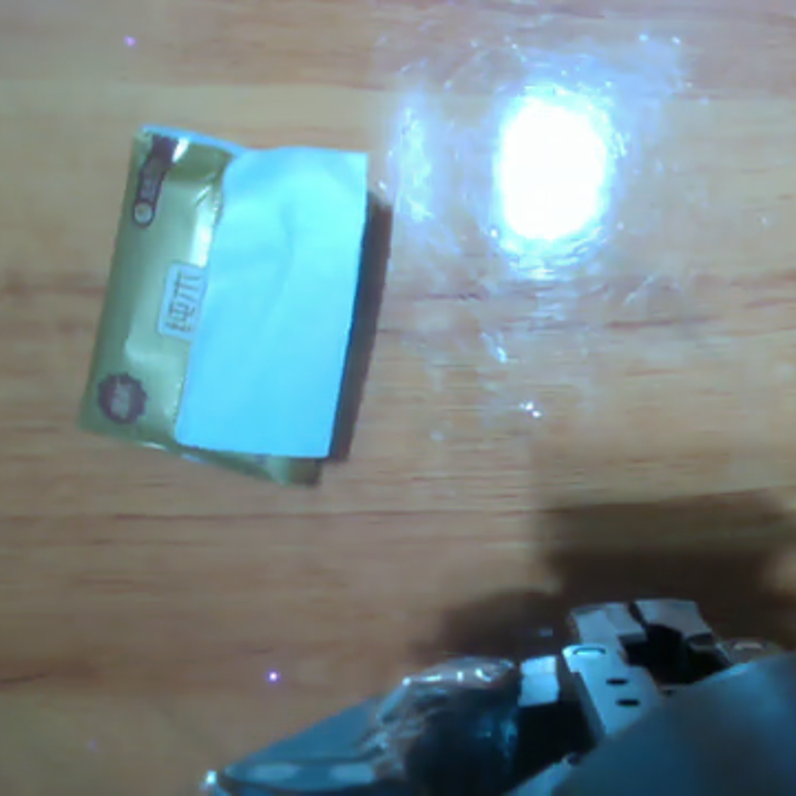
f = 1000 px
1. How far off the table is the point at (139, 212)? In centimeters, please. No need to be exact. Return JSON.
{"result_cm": 6}
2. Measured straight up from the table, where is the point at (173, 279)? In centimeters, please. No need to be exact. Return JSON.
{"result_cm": 6}
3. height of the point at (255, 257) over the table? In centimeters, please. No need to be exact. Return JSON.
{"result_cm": 6}
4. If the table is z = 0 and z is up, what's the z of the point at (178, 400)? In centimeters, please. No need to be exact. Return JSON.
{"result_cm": 6}
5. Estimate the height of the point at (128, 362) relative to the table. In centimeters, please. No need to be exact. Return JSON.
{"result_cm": 6}
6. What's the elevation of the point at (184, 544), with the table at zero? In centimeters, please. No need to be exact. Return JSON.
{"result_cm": 0}
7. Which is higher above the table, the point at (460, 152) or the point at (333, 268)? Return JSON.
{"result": "point at (333, 268)"}
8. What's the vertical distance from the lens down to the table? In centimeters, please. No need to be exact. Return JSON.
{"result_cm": 42}
